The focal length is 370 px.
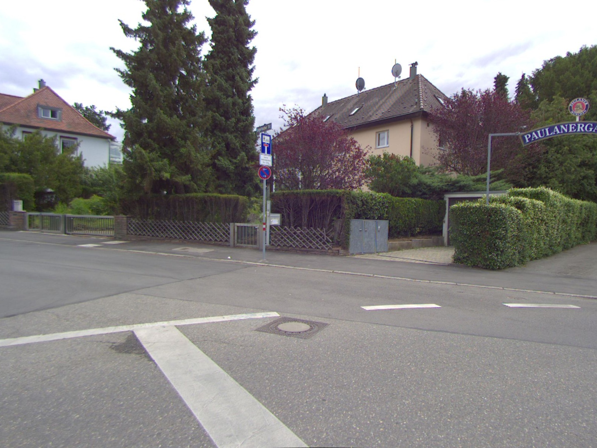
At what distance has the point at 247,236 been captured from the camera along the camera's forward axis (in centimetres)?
1461

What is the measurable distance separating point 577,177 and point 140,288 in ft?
80.3

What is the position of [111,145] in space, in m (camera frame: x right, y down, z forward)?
(-17.47, -7.05, 35.52)

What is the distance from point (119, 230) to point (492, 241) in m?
15.6

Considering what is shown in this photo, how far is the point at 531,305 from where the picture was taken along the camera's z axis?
6.66 metres

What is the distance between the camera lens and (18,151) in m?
23.6

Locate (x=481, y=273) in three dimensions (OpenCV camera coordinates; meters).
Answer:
(5.16, 1.35, 10.06)

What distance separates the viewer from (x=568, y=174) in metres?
18.7

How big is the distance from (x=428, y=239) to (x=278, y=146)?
830 cm

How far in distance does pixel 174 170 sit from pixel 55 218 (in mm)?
8332

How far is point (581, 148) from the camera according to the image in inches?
814

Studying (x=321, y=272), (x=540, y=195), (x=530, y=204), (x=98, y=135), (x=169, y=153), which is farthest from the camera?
(x=98, y=135)

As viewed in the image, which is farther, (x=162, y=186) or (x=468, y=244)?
(x=162, y=186)

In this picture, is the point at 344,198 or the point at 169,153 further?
the point at 169,153

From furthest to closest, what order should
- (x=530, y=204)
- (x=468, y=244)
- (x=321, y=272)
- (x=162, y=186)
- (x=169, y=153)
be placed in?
(x=162, y=186)
(x=169, y=153)
(x=530, y=204)
(x=468, y=244)
(x=321, y=272)

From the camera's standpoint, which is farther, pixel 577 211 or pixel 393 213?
pixel 577 211

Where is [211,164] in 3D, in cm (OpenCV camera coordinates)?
(-447, -294, 1919)

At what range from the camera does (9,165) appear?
2360cm

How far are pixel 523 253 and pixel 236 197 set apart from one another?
1092 cm

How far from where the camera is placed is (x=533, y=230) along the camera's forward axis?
13009 millimetres

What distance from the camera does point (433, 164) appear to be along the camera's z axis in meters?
19.7

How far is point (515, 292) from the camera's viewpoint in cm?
784

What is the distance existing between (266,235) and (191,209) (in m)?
4.11
